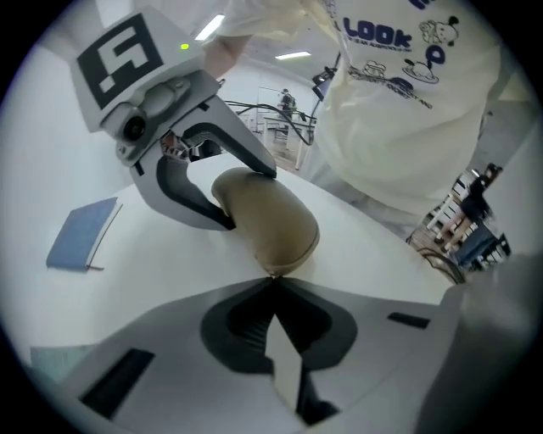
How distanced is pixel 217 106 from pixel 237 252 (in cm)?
14.3

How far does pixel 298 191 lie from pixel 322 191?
0.186 feet

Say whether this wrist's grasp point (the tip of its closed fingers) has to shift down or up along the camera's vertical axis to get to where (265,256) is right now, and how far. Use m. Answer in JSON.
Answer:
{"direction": "up", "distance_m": 0.021}

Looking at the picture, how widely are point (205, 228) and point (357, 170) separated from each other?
0.833 ft

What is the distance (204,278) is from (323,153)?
303mm

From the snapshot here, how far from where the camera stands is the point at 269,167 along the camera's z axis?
11.5cm

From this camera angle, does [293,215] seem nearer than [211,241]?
Yes

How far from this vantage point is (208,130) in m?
0.09

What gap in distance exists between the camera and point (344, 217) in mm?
205

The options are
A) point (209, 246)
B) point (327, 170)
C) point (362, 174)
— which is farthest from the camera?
point (327, 170)

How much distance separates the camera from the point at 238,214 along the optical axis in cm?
11.2

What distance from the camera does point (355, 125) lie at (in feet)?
0.57

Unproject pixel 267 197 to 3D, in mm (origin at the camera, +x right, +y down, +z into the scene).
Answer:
(-5, -17, 106)

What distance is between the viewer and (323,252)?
0.15 m

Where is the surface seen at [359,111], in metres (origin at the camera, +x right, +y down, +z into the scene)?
(0.152, -0.187, 0.162)

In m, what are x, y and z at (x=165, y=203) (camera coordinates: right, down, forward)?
(-0.089, -0.011, 0.088)

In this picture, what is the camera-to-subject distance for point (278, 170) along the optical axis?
312 millimetres

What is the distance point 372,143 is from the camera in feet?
0.54

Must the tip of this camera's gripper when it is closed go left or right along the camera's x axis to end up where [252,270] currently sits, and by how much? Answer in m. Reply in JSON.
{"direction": "left", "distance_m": 0.030}

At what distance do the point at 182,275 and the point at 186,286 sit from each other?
13 mm

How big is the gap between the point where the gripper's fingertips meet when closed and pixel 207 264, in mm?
81

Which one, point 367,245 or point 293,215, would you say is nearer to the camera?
point 293,215

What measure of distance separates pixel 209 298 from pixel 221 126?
121 millimetres

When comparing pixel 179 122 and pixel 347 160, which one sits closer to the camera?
pixel 179 122

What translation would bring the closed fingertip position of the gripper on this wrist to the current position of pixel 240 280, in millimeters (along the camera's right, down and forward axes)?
(-40, 9, 8)

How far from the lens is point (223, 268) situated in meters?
0.12

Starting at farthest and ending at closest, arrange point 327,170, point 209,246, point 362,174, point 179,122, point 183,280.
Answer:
point 327,170 → point 362,174 → point 209,246 → point 183,280 → point 179,122
